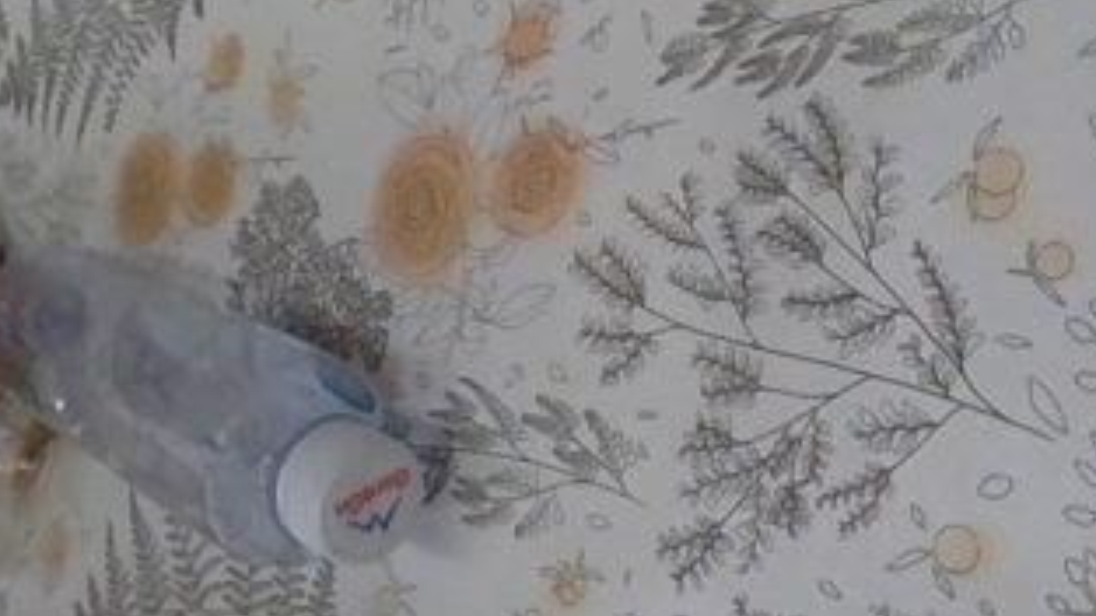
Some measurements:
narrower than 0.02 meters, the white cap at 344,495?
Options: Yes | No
No
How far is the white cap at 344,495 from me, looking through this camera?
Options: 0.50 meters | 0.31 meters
0.31 meters
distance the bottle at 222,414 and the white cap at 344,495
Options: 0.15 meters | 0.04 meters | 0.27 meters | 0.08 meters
0.04 meters
